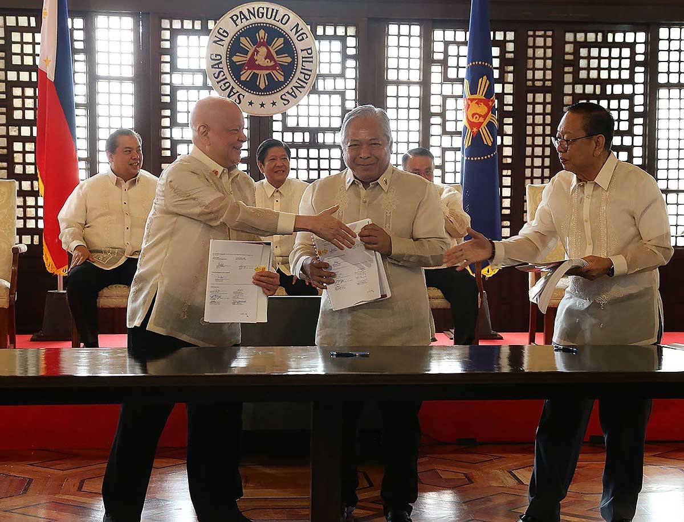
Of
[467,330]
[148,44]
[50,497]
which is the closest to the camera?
[50,497]

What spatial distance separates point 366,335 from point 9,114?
402 centimetres

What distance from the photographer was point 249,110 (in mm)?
4648

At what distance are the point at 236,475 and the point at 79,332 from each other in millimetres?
2147

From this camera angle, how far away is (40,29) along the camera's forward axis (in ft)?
17.0

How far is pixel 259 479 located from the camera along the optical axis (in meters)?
2.86

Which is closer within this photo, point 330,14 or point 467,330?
point 467,330

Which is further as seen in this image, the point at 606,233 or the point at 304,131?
the point at 304,131

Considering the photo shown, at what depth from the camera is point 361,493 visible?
271 centimetres

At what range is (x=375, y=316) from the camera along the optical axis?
2.25 meters

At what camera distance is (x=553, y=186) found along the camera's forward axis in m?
2.41

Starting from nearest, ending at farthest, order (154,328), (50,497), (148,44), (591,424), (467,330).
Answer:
1. (154,328)
2. (50,497)
3. (591,424)
4. (467,330)
5. (148,44)

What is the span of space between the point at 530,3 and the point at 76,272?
3.71 metres

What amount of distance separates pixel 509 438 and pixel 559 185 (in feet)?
4.60

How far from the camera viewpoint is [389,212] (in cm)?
230

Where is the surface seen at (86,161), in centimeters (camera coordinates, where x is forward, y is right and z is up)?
(523, -182, 71)

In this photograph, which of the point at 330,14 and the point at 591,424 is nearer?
the point at 591,424

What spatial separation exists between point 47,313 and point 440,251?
127 inches

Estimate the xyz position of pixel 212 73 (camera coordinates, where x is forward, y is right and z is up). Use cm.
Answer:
(464, -82, 118)

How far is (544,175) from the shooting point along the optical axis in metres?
5.55

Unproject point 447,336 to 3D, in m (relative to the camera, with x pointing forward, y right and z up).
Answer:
(4.85, 0.70, -0.50)

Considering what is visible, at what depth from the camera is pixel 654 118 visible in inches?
217

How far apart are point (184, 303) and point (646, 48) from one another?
4.70 m
